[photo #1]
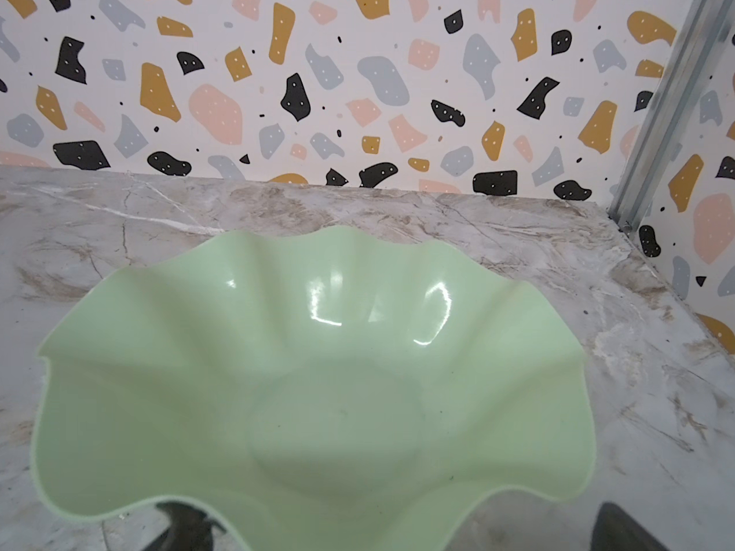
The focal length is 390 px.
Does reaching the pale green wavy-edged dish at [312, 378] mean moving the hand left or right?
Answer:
Left
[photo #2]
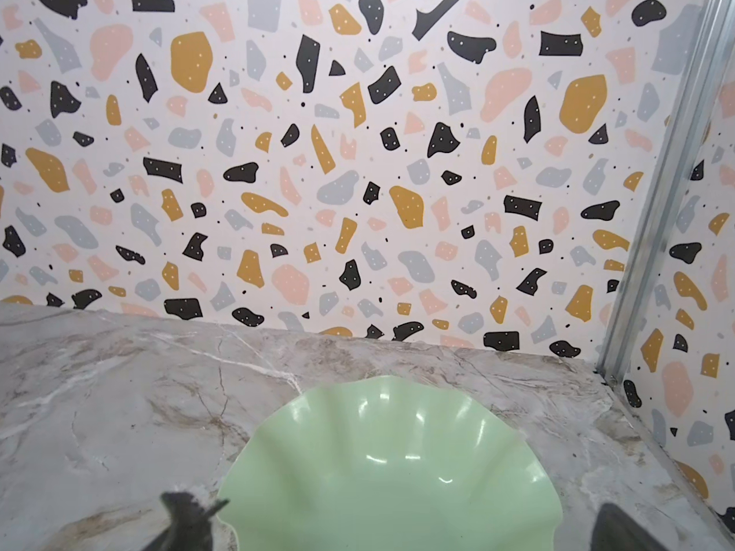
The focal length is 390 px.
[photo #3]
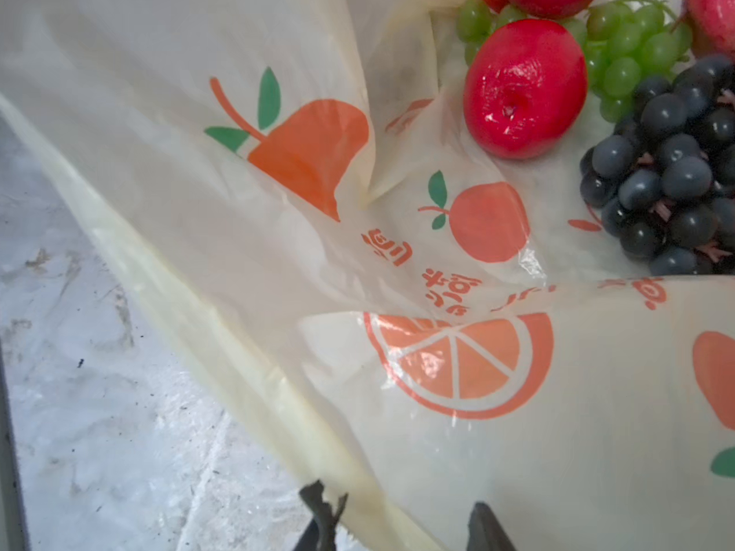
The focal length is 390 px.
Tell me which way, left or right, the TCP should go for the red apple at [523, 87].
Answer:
Right
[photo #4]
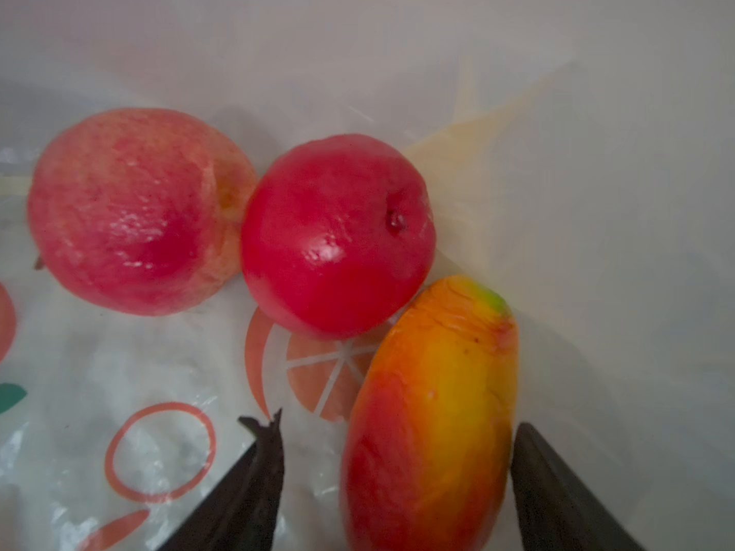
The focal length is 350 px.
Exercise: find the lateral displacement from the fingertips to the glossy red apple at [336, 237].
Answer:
Left: 0.018 metres
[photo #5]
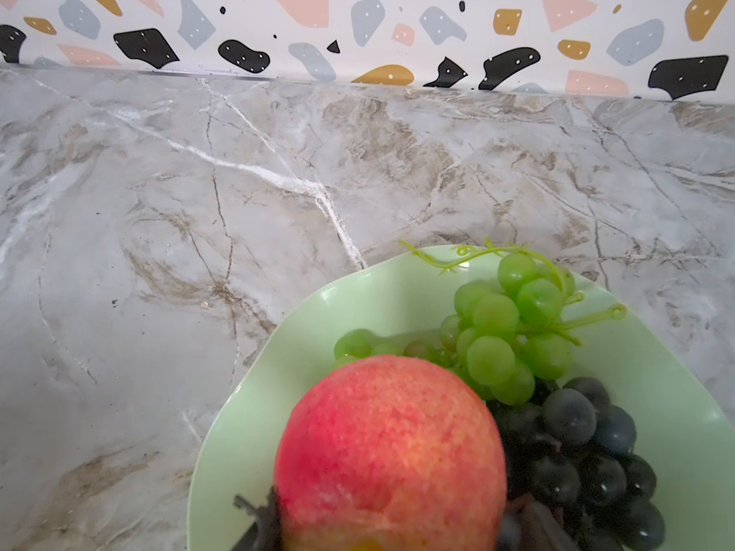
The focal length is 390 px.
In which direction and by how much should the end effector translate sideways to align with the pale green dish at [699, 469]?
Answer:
Right: 0.123 metres
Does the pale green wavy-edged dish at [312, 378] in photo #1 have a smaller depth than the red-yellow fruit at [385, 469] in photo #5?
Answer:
No
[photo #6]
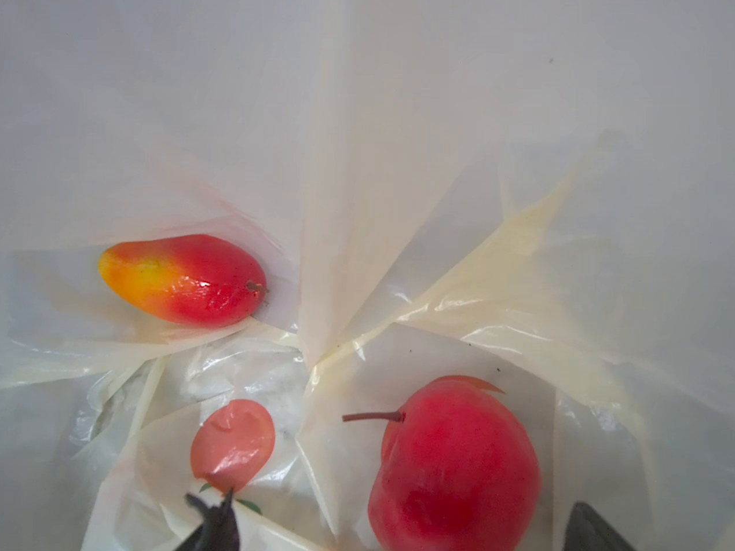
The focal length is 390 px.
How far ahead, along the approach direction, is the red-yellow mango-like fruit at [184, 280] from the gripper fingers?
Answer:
0.105 metres
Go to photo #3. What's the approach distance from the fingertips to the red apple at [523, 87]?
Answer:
0.143 metres
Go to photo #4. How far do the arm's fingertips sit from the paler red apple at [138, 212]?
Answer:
0.093 metres
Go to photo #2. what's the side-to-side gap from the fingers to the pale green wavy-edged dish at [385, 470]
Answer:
Left: 0.017 metres
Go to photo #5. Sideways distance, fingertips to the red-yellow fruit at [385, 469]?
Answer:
Left: 0.004 metres
